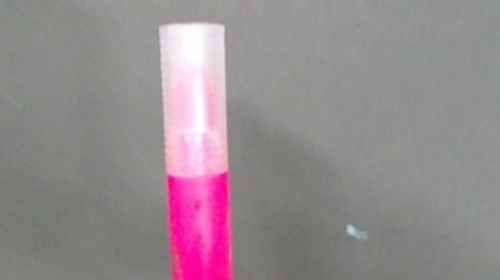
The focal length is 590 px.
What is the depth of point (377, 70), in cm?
21.5
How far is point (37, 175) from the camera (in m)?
0.24
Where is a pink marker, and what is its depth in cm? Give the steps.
Pixel: (194, 49)
Opposite edges: (173, 278), (233, 275)
Apparent size = √((233 − 173)² + (278 − 275)²) = 60 px
Actual size ≈ 1.4 cm
Depth = focal length × actual size ÷ apparent size = 590 × 1.4 ÷ 60 = 13.8 cm
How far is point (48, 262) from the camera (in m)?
0.24
